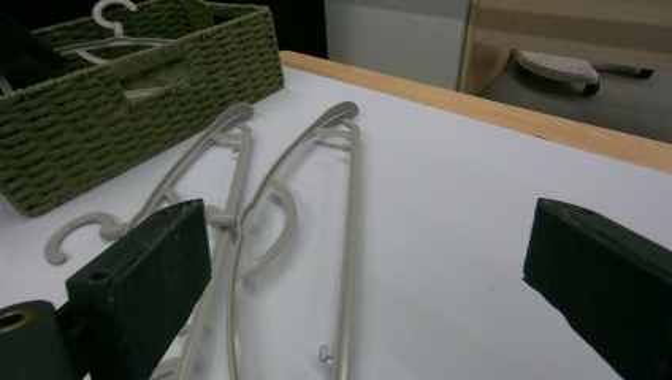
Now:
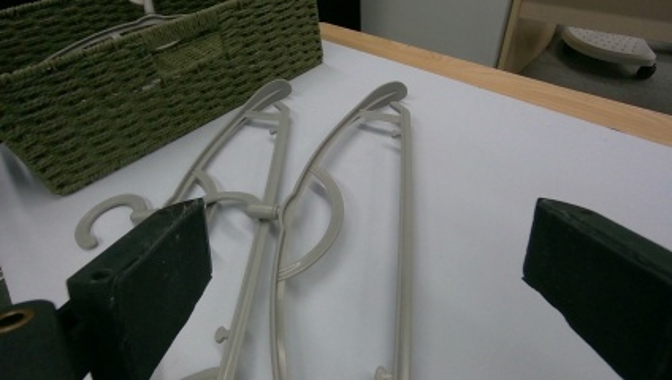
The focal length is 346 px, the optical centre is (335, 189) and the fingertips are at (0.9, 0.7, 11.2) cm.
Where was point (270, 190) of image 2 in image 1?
[231, 202]
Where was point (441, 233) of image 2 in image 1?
[385, 232]
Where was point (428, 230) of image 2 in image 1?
[373, 230]
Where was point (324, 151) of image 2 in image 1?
[281, 165]
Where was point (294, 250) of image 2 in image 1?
[251, 253]
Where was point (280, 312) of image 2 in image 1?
[236, 306]
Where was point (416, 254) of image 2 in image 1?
[361, 250]
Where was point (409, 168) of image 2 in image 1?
[358, 177]
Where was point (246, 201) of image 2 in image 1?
[209, 212]
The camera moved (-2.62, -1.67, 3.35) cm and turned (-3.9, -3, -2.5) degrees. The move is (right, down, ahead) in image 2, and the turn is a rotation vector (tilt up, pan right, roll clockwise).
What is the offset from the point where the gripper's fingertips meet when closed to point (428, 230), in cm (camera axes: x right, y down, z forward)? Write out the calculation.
In image 1: (373, 230)
Lens distortion: small
Corrected for the turn = (373, 230) rotated by (3.9, 3, 2.5) degrees = (390, 208)
Shift in x = 390 - 428 = -38 px
Pixels from centre = 390 - 335 = 55 px
Depth = (focal length * move right - pixels from centre * move ahead) / shift = (346 * (-2.62) - 55 * 3.35) / (-38) = (-906.52 - 184.25) / (-38) = -1090.77 / (-38) = 28.7 cm
Right of the camera = (x - centre x) * depth / focal length = (428 - 335) * 28.7 / 346 = 7.7 cm
Down from the camera = (y - centre y) * depth / focal length = (230 - 189) * 28.7 / 346 = 3.4 cm
Offset = (right, down, depth) - fingertips = (7.7, 3.4, 28.7) - (0.9, 0.7, 11.2) = (6.8, 2.7, 17.5) cm
If I closed now, would that point be between the fingertips? no
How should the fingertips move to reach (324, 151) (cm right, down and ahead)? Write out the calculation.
In image 1: (281, 165)
Lens distortion: small
Corrected for the turn = (281, 165) rotated by (3.9, 3, 2.5) degrees = (301, 139)
Shift in x = 301 - 324 = -23 px
Pixels from centre = 301 - 335 = -34 px
Depth = (focal length * move right - pixels from centre * move ahead) / shift = (346 * (-2.62) - (-34) * 3.35) / (-23) = (-906.52 - (-113.9)) / (-23) = -792.62 / (-23) = 34.5 cm
Right of the camera = (x - centre x) * depth / focal length = (324 - 335) * 34.5 / 346 = -1.1 cm
Down from the camera = (y - centre y) * depth / focal length = (151 - 189) * 34.5 / 346 = -3.8 cm
Offset = (right, down, depth) - fingertips = (-1.1, -3.8, 34.5) - (0.9, 0.7, 11.2) = (-2.0, -4.5, 23.3) cm
If I closed now, would that point be between the fingertips? no
